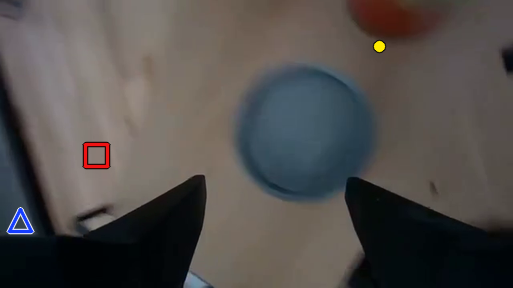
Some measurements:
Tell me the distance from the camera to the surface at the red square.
That's 0.428 metres.

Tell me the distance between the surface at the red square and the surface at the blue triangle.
Approximately 0.220 metres.

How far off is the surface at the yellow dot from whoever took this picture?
Approximately 0.161 metres.

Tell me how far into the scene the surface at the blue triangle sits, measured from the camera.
0.479 metres.

